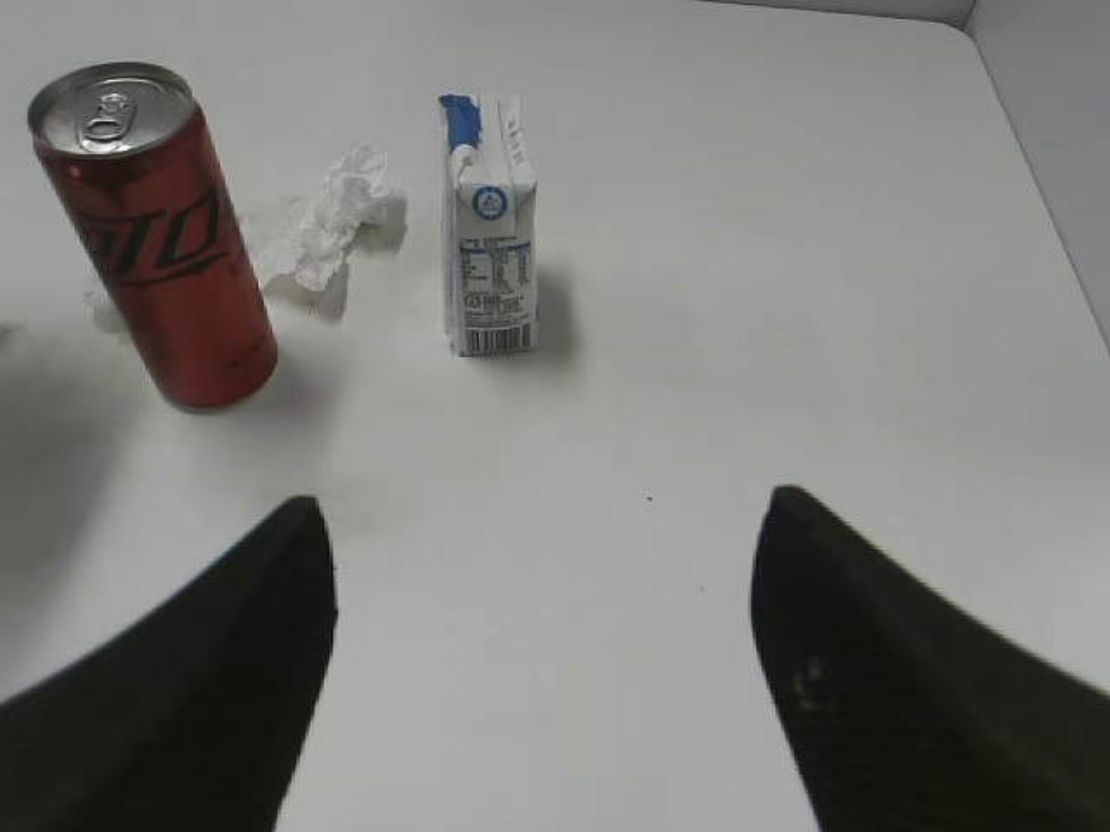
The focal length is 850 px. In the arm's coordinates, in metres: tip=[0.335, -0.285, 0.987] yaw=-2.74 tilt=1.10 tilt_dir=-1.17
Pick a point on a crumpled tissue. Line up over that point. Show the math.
Crumpled tissue: pixel (321, 215)
Spot straight below the gripper: below the image
Error right in the image ≈ -0.112 m
Error up in the image ≈ 0.287 m
Image right, in the arm's axes = (cos(yaw), sin(yaw)) = (cos(-2.74), sin(-2.74)) = (-0.920, -0.391)
Image up, in the arm's axes = (-sin(yaw), cos(yaw)) = (0.391, -0.920)
Move = error right × image right + error up × image up = -0.112 × (-0.920, -0.391) + 0.287 × (0.391, -0.920) = (0.215, -0.220) m
New position = tip + move = (0.335, -0.285) + (0.215, -0.220) = (0.550, -0.505) m
Distance to move = √(0.215² + (-0.220)²) = 0.308 m
Already lined up (within 0.02 m)? 0.308 ≥ 0.02, so no
